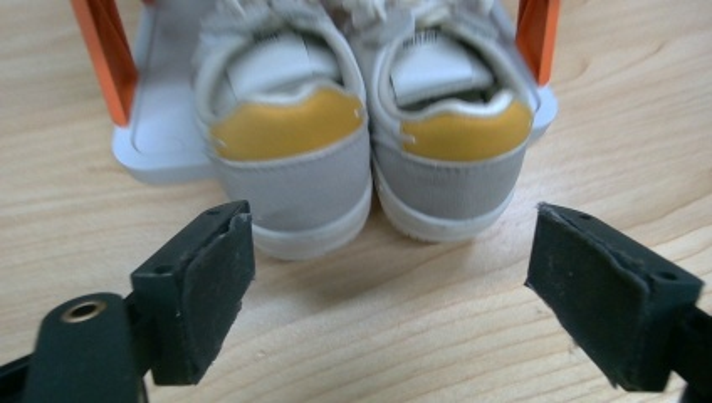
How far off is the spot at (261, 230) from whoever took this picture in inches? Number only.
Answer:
5.2
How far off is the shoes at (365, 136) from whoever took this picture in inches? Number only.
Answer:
4.9
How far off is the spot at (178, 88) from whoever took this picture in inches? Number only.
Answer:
8.3
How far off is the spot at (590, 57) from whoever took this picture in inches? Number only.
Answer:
9.6
